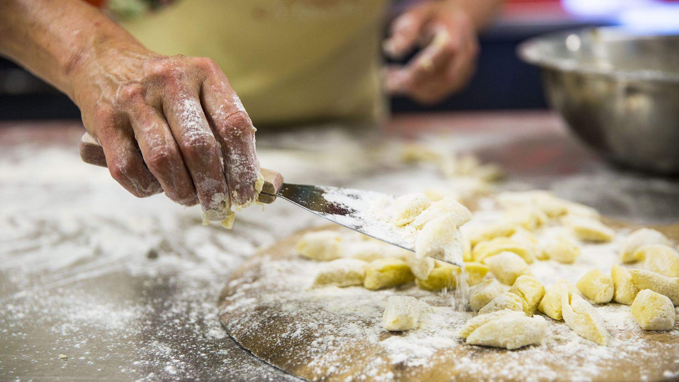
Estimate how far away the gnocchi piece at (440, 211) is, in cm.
72.1
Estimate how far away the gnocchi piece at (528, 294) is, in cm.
70.8
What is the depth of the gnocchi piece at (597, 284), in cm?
71.5
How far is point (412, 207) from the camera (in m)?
0.73
